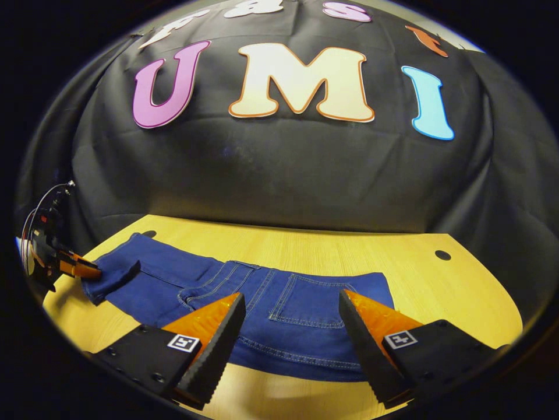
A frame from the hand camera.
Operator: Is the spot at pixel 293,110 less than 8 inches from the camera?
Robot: No.
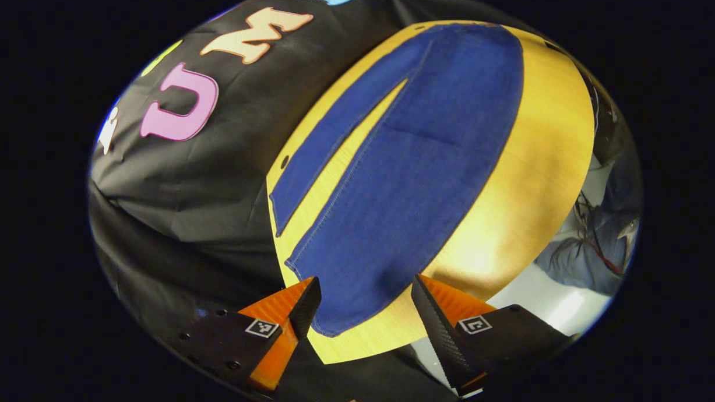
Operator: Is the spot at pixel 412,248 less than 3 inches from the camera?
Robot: No.
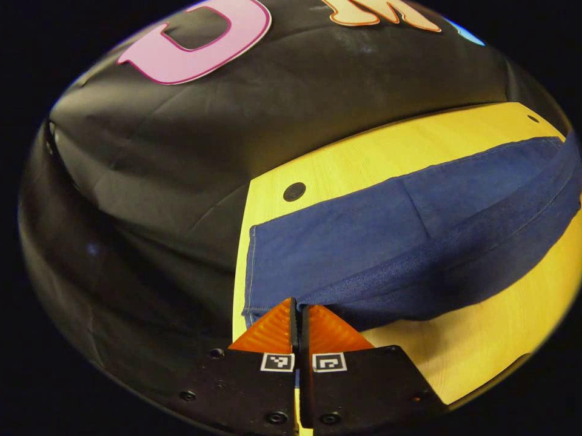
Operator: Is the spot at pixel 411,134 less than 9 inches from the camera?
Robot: No.
